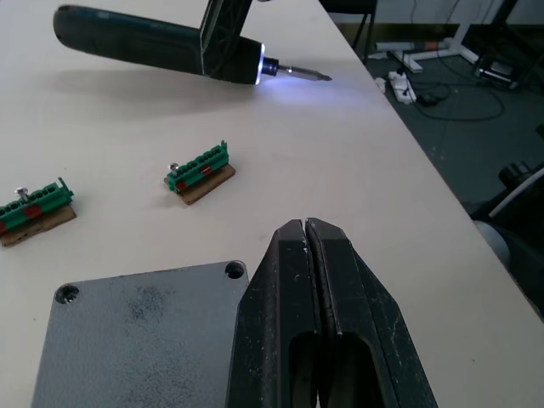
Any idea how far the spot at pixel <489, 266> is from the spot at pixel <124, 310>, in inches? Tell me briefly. It comes to 8.2in.
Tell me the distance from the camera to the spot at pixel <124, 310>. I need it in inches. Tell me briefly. Around 4.6in.
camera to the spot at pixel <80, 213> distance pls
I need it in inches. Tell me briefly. The camera is 8.7in from the spot at pixel <80, 213>.
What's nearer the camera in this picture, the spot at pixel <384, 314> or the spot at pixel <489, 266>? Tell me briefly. The spot at pixel <384, 314> is closer.
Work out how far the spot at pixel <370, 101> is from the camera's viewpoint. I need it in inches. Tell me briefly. 12.7in, roughly.
